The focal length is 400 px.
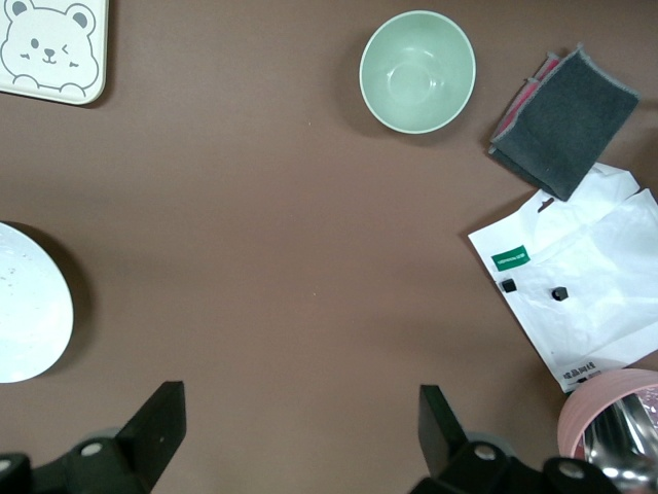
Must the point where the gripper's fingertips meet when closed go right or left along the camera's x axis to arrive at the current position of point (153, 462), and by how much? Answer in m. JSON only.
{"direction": "left", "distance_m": 0.045}

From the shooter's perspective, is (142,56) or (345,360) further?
(345,360)

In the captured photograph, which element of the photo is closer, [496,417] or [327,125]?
[327,125]

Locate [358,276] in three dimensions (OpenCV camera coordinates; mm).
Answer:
(34, 36, 515)

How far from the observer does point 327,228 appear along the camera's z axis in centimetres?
50.2

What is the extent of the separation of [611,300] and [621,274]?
0.035 metres

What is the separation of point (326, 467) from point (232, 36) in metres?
0.591

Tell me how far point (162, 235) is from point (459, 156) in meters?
0.384

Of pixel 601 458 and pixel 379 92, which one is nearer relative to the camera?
pixel 379 92

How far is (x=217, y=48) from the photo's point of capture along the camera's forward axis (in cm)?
46.0

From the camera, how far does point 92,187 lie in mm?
501

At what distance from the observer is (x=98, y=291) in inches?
20.93

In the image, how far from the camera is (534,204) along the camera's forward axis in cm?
48.1

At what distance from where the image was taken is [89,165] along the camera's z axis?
49.5 cm

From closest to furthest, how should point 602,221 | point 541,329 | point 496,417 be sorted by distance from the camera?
1. point 602,221
2. point 541,329
3. point 496,417

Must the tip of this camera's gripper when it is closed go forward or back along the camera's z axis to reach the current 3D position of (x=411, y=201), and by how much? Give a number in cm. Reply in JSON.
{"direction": "forward", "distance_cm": 32.8}

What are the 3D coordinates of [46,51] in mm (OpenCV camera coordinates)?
(-334, -231, 463)

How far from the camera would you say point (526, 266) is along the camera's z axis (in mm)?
496

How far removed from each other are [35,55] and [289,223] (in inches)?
14.04

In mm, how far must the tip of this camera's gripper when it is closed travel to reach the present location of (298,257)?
353

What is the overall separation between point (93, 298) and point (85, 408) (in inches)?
6.72

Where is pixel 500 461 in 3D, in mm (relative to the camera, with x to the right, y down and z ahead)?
(43, 54, 100)

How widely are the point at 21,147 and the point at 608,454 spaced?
0.828m

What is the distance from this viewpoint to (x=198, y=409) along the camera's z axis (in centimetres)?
56.6

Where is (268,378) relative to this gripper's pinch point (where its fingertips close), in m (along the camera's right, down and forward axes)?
(-0.076, 0.120, 0.388)

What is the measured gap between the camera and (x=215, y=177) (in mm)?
493

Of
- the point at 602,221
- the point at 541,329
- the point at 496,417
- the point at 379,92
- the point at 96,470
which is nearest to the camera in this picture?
the point at 96,470
